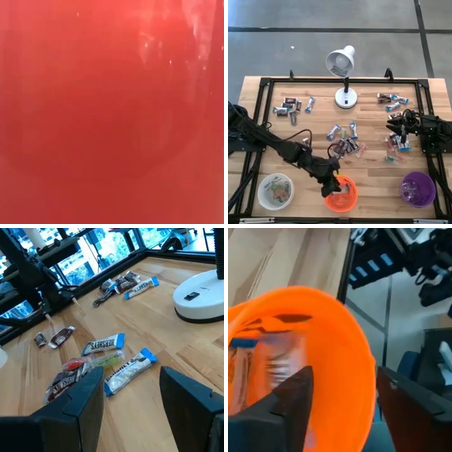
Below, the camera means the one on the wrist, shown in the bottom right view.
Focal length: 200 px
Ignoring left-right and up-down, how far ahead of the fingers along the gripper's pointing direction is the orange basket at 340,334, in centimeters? About 9.9 centimeters, forward only.
